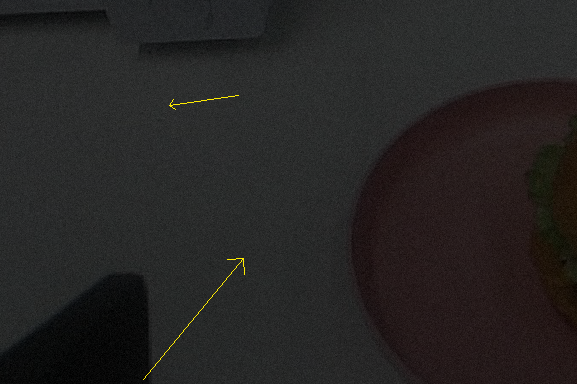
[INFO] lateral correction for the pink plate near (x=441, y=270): Right
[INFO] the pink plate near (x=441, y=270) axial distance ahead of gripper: 256mm
